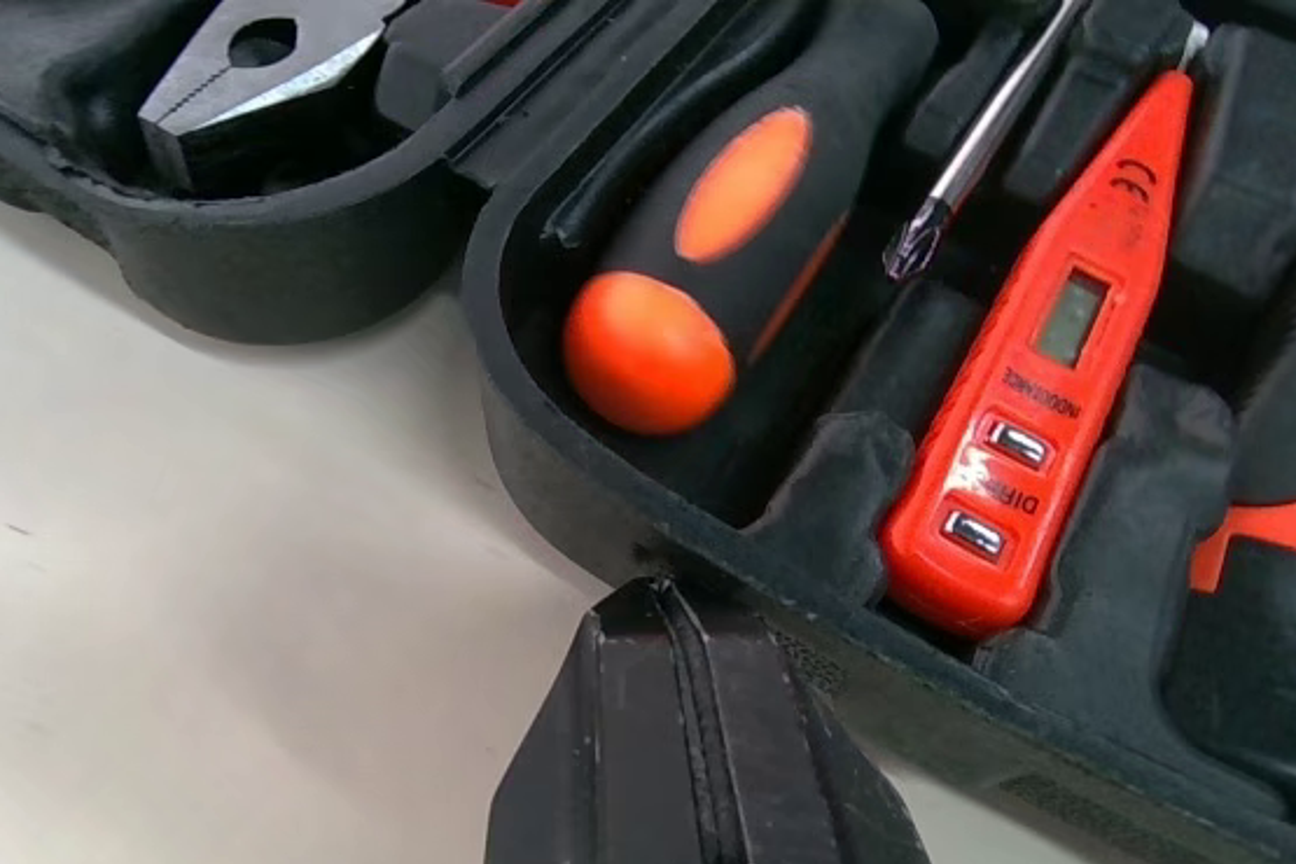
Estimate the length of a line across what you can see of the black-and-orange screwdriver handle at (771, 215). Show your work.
Actual size ≈ 2.2 cm
Edges: (677, 154), (830, 253)
Apparent size = √((830 - 677)² + (253 - 154)²) = 182 px
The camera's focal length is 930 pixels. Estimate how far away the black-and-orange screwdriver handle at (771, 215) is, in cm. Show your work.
Distance = focal length · actual size / apparent size = 930 · 2.2 / 182 = 11.2 cm
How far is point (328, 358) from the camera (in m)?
0.119
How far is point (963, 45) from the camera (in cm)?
13.0
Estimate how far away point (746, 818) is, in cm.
6.0
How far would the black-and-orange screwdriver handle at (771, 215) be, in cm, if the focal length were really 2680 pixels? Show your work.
Distance = focal length · actual size / apparent size = 2680 · 2.2 / 182 = 32.4 cm
